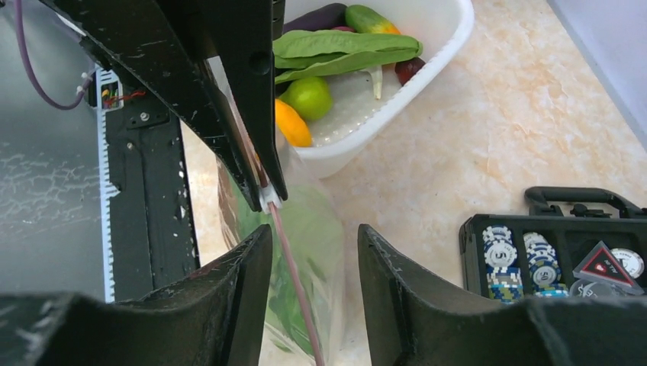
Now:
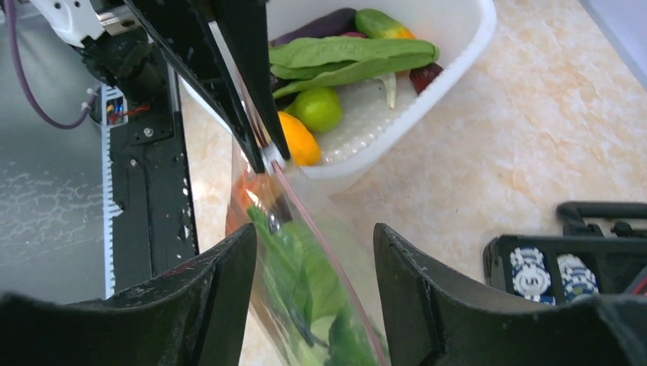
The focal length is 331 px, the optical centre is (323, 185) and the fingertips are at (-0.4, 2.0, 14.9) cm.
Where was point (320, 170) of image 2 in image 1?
[311, 152]
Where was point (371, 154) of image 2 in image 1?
[357, 140]
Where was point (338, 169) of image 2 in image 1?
[326, 153]
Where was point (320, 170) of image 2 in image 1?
[311, 152]
